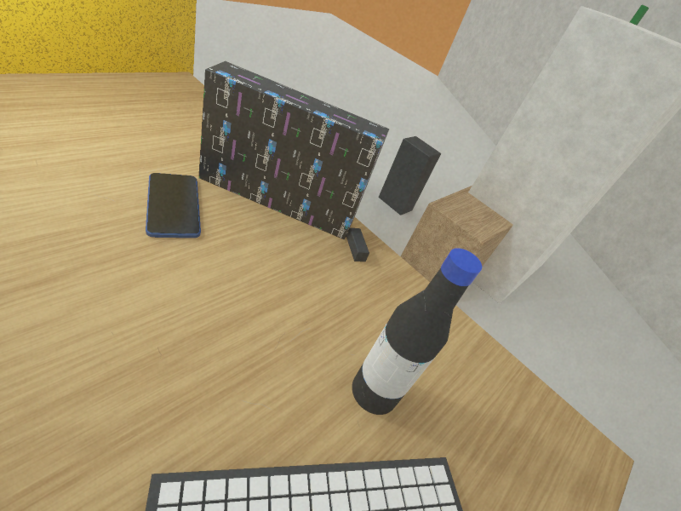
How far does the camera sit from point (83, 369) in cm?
40.8

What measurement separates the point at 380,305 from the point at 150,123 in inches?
22.74

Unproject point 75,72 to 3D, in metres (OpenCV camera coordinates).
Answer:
(-0.562, -0.387, 0.834)

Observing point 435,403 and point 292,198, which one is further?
point 292,198

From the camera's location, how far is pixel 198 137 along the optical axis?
791mm

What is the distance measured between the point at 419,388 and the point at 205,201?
444 mm

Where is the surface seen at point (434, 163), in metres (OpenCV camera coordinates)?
(0.535, -0.520, 2.236)

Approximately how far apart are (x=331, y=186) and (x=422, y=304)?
0.319 m

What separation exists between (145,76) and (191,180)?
1.407 feet

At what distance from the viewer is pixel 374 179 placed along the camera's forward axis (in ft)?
8.624

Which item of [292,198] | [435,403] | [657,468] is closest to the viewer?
[435,403]

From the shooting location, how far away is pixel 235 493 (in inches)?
13.86

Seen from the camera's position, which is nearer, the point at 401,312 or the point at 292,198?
the point at 401,312

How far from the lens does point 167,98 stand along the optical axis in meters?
0.870

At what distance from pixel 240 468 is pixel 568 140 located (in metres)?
1.729

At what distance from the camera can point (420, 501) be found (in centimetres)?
39.6

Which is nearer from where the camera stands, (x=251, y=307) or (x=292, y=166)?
(x=251, y=307)

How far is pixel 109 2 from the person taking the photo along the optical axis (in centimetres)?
79.6

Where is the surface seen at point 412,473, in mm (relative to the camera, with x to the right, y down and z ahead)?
(75, 227, 411)

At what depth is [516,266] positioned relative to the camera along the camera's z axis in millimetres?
1921

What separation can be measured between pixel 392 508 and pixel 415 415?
0.387 ft

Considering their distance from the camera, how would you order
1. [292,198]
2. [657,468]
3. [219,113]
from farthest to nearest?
[657,468] > [292,198] > [219,113]

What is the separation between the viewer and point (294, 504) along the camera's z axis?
359mm
